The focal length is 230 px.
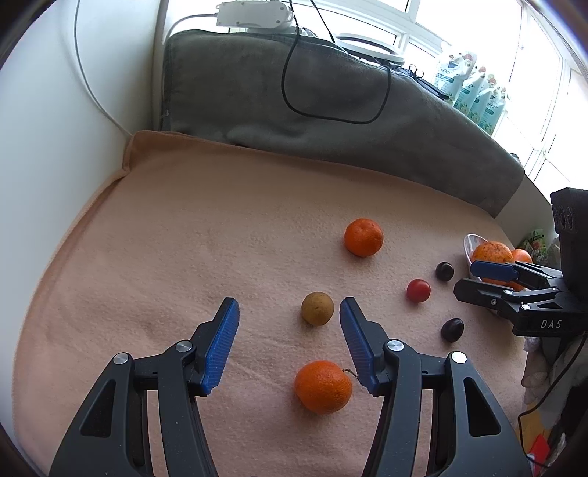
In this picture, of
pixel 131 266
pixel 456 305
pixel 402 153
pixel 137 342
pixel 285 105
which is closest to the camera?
pixel 137 342

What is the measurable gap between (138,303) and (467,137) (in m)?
0.54

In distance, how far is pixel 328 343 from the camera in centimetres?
15.6

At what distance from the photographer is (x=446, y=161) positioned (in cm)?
33.6

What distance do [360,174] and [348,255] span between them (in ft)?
0.60

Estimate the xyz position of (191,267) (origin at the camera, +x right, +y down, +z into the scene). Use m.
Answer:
(-0.083, 0.020, 0.177)

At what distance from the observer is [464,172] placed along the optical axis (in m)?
0.35

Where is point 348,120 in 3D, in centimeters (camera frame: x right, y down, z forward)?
(8.0, -16.7, 26.6)

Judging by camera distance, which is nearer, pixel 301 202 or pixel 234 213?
pixel 234 213

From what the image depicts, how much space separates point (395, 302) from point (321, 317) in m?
0.09

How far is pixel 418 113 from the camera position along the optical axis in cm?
27.1

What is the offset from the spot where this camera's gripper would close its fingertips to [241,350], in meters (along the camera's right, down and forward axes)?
(-0.032, 0.038, 0.009)

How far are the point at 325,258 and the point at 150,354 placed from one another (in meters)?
0.17

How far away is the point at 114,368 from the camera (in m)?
0.05

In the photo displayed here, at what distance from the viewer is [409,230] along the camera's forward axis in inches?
11.30

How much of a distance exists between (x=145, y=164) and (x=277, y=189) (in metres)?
0.20

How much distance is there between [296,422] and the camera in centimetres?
10.9

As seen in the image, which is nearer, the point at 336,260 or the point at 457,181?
the point at 336,260

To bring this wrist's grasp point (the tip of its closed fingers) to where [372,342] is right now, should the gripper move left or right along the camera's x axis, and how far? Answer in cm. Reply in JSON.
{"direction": "right", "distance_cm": 3.3}

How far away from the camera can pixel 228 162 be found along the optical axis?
300 mm

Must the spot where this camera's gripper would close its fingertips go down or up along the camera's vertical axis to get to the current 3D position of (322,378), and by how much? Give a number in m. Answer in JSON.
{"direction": "down", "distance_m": 0.041}

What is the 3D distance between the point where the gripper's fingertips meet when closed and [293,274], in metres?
0.07

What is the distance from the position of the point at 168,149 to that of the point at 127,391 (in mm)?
319

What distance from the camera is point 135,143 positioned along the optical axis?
0.794 feet

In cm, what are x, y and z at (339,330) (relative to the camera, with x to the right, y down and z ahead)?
(3.9, 6.8, 16.6)

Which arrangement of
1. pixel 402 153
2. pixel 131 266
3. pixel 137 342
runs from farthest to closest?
pixel 402 153
pixel 131 266
pixel 137 342
